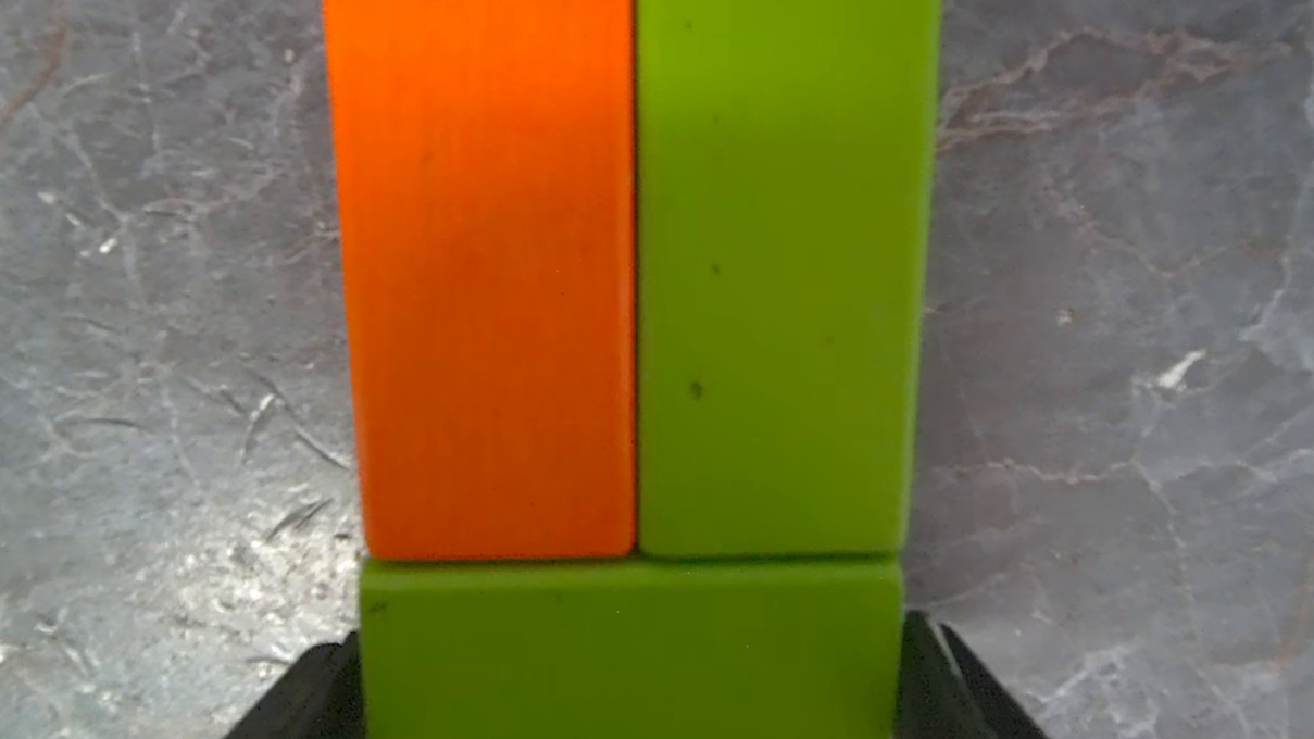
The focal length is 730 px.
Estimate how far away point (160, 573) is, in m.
0.11
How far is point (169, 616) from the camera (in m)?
0.11
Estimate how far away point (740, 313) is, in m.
0.08
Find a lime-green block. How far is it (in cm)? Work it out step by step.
Position in the image: (564, 685)
Opposite edges: (364, 689), (895, 682)
Apparent size = √((895 − 364)² + (689 − 682)²) = 531 px
True size ≈ 6.2 cm
Distance = focal length × true size ÷ apparent size = 730 × 6.2 ÷ 531 = 8.5 cm
